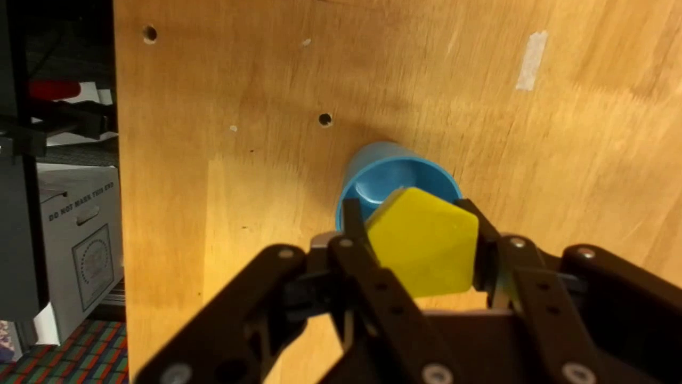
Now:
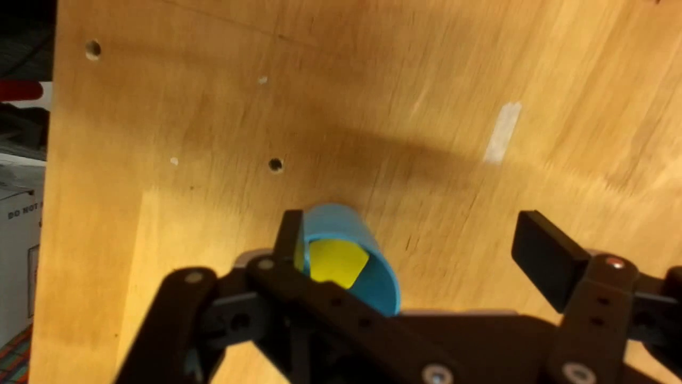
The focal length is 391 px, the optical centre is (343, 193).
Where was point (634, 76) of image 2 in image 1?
out of view
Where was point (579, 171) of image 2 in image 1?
[605, 87]
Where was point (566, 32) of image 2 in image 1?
out of view
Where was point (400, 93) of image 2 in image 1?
[434, 36]
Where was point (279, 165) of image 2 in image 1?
[328, 119]
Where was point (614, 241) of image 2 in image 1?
[643, 148]
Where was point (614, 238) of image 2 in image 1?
[643, 145]
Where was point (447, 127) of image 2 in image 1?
[480, 62]
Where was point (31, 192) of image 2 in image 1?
[64, 194]
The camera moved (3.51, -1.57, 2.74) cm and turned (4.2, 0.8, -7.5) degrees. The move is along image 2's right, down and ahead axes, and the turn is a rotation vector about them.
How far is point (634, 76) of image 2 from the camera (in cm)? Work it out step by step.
Match in image 1: out of view, so can't triangulate
Depth by eye ≈ 25.2 cm
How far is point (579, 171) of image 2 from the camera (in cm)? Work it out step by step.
Match in image 1: (605, 87)
Lens distortion: small
Without the rotation = (605, 87) rotated by (-4.2, -0.8, 7.5) degrees = (603, 152)
Disparity in x = 603 - 579 = 24 px
Pixels from centre = 603 - 343 = 260 px
Depth = (focal length × move right - pixels from centre × move ahead) / disparity = (391 × 3.51 - 260 × 2.74) / 24 = (1372.41 - 712.4) / 24 = 660.01 / 24 = 27.5 cm
